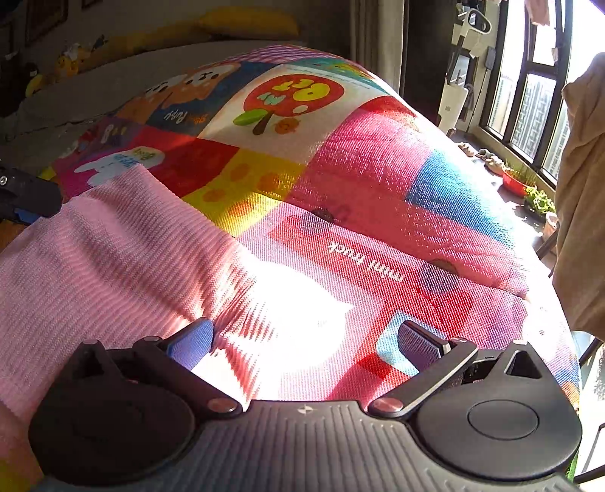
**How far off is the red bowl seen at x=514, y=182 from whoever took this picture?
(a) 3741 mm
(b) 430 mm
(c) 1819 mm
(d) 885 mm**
c

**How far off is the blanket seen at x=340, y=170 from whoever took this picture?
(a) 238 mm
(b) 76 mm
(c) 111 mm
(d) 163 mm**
a

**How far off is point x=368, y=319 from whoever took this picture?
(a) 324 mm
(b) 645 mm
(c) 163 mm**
c

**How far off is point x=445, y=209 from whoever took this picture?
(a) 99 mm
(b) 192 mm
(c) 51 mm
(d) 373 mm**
b

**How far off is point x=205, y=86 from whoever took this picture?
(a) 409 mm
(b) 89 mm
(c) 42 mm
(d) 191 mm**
a

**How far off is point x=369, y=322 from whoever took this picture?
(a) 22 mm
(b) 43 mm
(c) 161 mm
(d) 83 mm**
c

